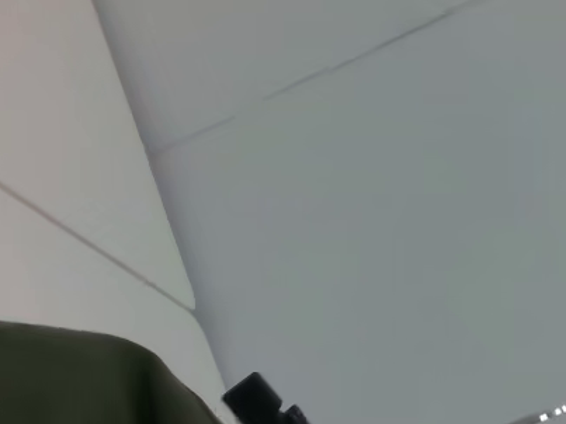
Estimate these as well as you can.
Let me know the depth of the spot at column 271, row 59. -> about 790 mm
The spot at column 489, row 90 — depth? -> about 723 mm
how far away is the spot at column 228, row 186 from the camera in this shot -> about 762 mm
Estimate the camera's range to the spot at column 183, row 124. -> about 794 mm
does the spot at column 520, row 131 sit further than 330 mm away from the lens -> yes
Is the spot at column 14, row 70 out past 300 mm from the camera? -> yes
